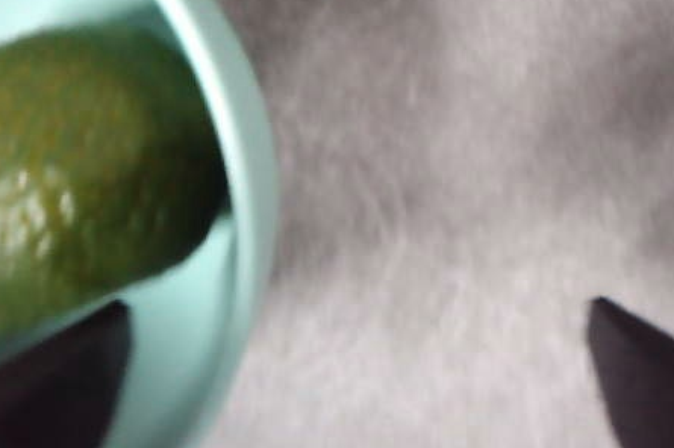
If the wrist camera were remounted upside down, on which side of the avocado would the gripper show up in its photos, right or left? left
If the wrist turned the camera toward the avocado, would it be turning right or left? left
